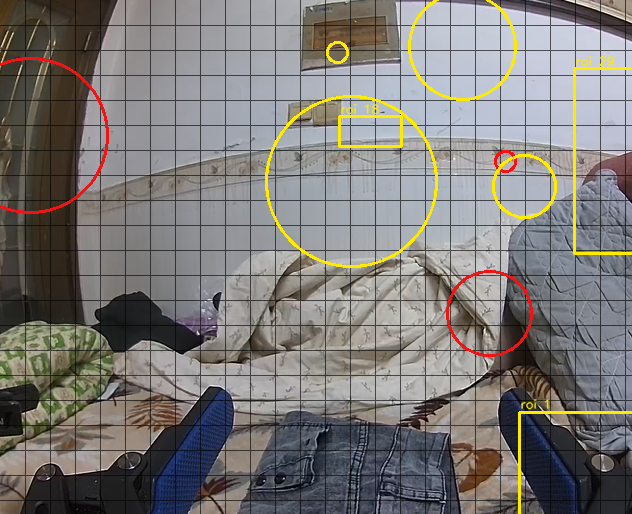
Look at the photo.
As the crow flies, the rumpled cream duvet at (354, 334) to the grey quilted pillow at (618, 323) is 500 millimetres.
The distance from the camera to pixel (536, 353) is 475 millimetres.
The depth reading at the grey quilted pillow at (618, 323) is 367 millimetres.
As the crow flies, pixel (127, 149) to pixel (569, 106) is 1612 millimetres.
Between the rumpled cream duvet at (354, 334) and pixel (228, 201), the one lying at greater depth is pixel (228, 201).
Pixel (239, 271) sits 703 millimetres from the camera.
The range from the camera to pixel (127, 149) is 1169 millimetres.
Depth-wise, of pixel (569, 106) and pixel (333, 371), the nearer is pixel (333, 371).
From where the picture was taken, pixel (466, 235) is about 895 millimetres away.
